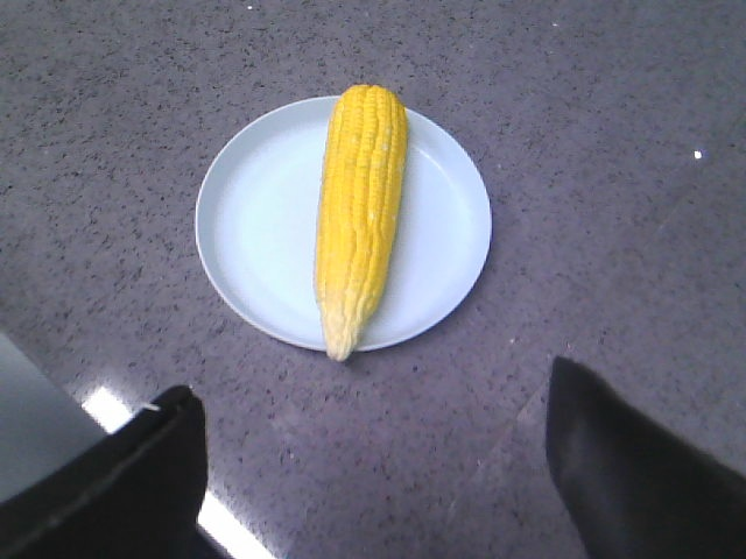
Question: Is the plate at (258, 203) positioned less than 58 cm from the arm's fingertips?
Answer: Yes.

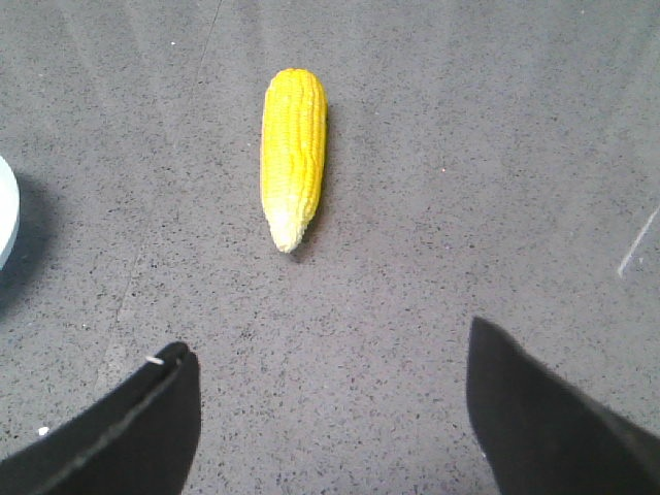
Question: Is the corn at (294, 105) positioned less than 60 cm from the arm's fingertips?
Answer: Yes.

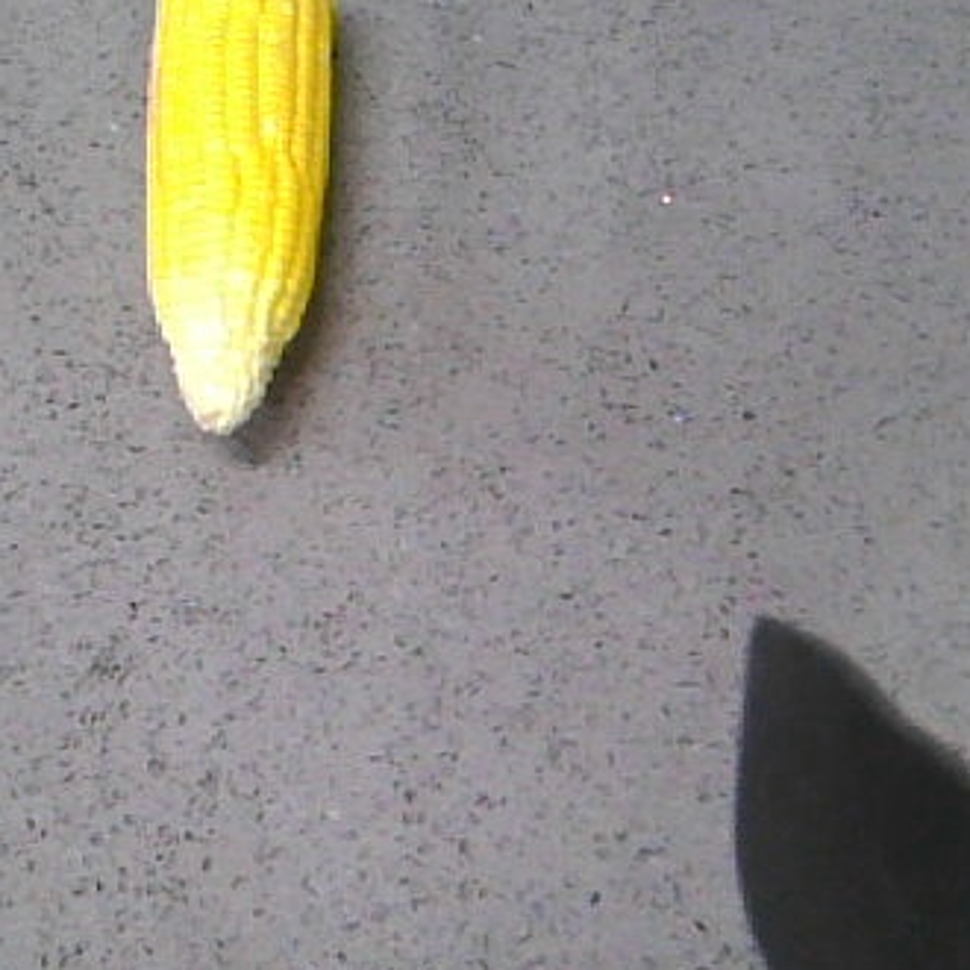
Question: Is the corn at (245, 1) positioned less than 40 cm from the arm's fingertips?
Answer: Yes.

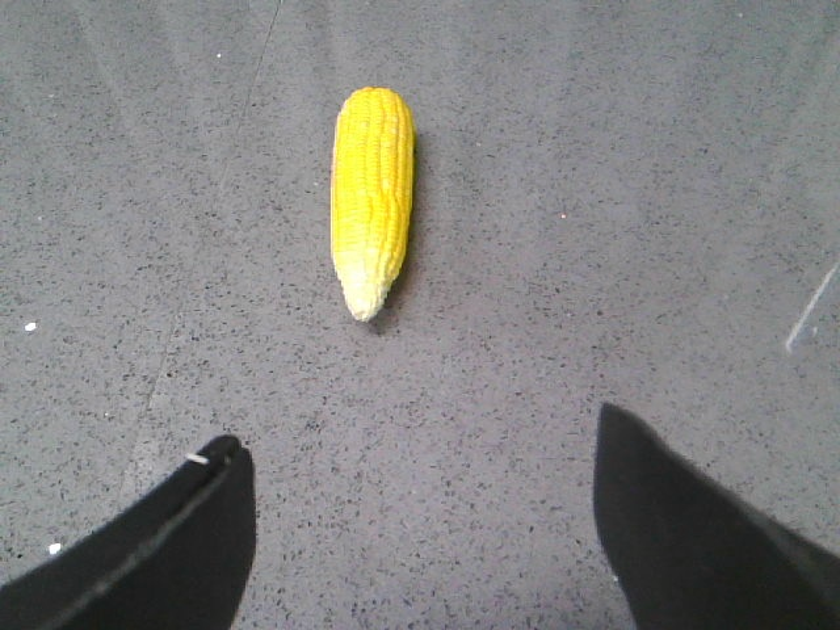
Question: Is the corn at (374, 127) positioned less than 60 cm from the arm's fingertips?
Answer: Yes.

